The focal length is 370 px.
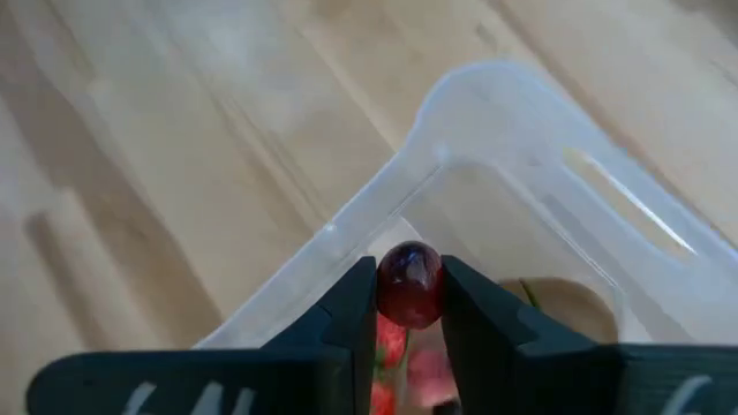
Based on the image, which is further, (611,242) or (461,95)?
(461,95)

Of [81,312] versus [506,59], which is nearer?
[506,59]

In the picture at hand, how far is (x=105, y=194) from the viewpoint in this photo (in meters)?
0.239

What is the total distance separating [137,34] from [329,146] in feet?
0.517

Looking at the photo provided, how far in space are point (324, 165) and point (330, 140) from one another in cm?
1.5

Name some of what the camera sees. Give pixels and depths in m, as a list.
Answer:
- tupperware (542, 151): 0.190 m
- red berry (409, 283): 0.098 m

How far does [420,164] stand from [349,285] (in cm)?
12.8

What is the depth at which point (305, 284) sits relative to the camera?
208mm

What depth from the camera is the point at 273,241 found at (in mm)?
214

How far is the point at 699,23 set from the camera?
0.595ft

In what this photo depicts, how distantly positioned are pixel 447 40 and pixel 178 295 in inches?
8.45

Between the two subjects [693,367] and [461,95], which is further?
[461,95]

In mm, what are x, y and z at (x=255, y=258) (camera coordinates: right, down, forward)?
(-69, 29, 215)

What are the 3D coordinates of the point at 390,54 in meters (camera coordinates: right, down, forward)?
(0.008, -0.087, 0.211)

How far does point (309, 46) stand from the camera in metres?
0.221

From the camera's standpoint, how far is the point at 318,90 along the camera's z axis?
217 millimetres

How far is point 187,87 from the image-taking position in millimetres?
234

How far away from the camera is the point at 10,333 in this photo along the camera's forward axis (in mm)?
243
